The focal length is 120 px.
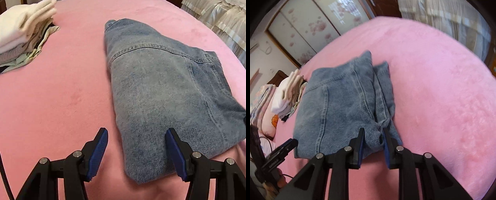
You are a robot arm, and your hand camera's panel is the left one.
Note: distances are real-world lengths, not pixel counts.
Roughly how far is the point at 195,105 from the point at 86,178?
5.87 inches

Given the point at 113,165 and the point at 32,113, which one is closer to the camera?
the point at 113,165

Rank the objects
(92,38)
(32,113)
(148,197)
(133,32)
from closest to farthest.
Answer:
(148,197), (32,113), (133,32), (92,38)

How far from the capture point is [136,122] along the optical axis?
5.02 inches

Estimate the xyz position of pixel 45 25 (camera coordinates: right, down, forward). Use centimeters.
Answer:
(-29.8, -26.9, 32.2)

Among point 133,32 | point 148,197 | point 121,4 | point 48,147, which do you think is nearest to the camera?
point 148,197

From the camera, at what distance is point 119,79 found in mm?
166

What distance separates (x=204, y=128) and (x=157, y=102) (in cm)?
7.4

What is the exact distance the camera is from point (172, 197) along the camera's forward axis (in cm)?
11.8

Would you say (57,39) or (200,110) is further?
(57,39)

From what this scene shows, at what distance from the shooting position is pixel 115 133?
0.566ft

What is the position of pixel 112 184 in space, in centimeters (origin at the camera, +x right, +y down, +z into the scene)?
(-1.7, 10.9, 13.1)

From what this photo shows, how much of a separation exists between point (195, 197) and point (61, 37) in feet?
1.543

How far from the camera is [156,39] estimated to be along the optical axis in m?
0.199

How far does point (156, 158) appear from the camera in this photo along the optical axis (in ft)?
0.353

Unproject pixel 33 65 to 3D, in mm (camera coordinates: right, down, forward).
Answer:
(-241, -89, 254)

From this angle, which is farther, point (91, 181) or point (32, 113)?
point (32, 113)

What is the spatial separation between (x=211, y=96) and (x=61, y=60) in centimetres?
32.9

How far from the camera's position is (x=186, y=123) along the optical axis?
12.5cm

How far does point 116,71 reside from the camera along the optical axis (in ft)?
0.584

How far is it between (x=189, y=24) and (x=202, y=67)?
473mm

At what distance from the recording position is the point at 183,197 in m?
0.116

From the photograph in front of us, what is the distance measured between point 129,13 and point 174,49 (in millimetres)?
441
